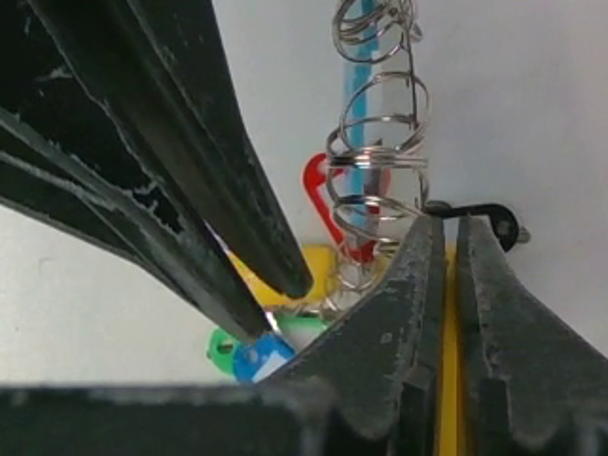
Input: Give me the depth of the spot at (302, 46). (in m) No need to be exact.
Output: 0.34
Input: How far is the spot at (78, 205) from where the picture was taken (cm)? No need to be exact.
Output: 17
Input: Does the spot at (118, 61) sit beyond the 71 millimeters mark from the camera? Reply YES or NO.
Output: YES
